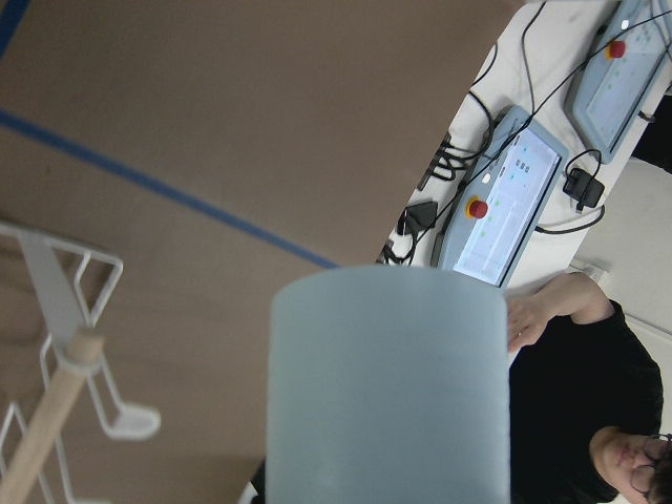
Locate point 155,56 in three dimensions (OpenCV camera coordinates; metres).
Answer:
(-0.131, -0.141, 0.352)

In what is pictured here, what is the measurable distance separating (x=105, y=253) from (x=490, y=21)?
46.2 cm

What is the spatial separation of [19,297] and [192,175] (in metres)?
0.156

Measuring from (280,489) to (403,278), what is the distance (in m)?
0.052

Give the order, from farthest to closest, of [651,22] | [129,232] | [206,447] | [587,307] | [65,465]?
[587,307]
[651,22]
[206,447]
[65,465]
[129,232]

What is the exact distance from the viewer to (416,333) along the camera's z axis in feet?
0.323

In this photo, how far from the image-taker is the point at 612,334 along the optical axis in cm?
113.8

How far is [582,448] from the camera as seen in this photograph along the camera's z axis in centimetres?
111.7

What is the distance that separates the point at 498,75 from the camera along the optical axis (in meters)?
0.729

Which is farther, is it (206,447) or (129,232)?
(206,447)

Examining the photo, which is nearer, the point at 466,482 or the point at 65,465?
the point at 466,482

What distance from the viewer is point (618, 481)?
103.6cm

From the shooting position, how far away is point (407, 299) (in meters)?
0.100

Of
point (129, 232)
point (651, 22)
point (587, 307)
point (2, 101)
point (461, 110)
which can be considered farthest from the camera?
point (587, 307)

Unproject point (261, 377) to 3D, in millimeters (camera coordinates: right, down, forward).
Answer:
(-82, 139, 529)

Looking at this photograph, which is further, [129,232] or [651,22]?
[651,22]

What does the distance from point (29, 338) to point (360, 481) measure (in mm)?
367

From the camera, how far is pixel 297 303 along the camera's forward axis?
4.38 inches

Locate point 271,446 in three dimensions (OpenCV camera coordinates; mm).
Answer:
(-15, 45, 110)

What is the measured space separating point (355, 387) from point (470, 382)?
0.99 inches

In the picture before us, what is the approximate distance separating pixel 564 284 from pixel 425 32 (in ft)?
2.525

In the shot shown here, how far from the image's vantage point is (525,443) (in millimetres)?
1170

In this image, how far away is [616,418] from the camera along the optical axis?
110.7cm
